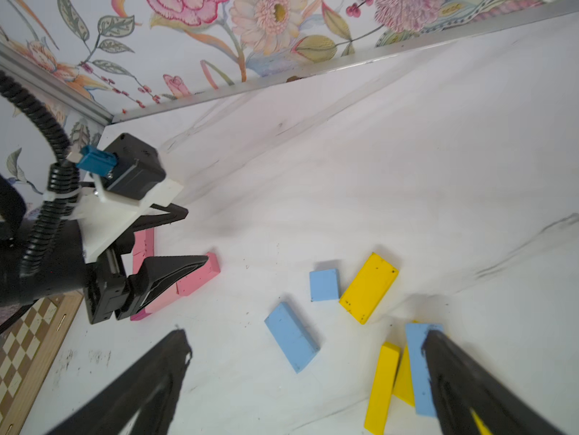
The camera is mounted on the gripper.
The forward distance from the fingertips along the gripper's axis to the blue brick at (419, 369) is 59 millimetres.
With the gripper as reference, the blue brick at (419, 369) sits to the right.
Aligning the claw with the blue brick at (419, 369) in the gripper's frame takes 92 millimetres right and 106 millimetres down.
